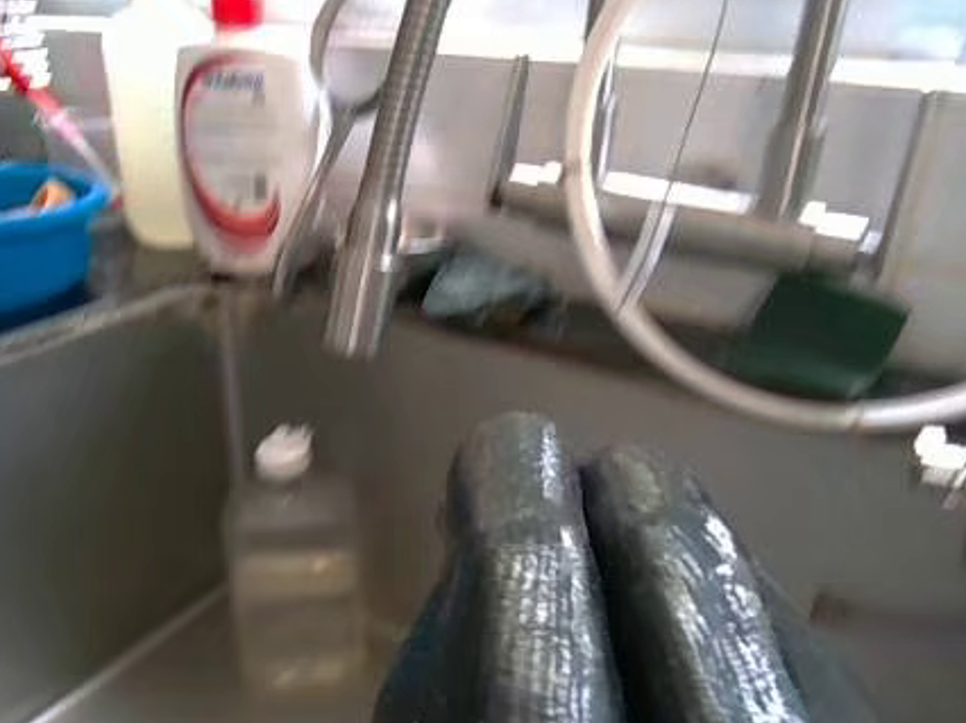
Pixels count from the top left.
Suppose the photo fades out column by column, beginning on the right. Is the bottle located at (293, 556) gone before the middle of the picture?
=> no
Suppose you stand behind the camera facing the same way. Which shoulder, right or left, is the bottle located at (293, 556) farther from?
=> right
